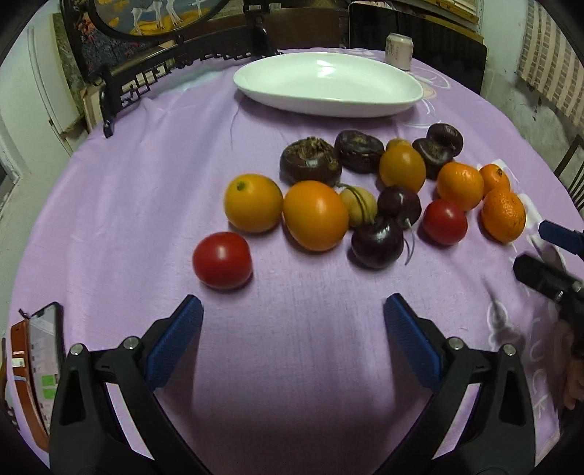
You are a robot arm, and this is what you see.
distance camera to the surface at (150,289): 0.120 meters.
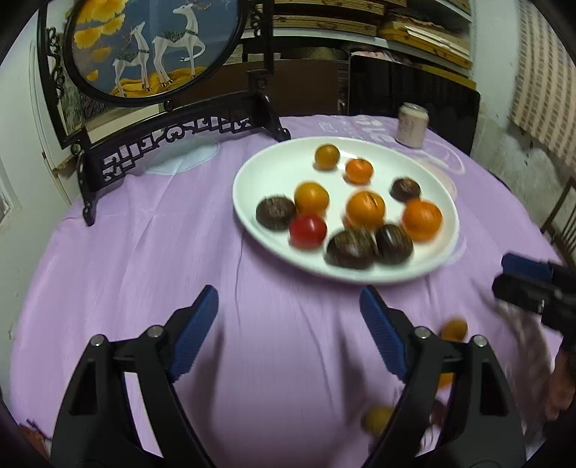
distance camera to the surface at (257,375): 0.125 meters.
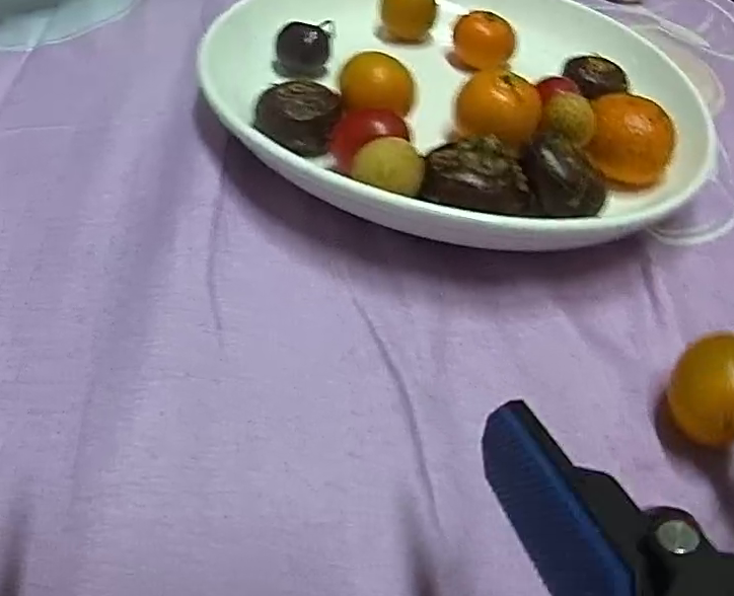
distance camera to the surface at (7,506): 0.149 meters.
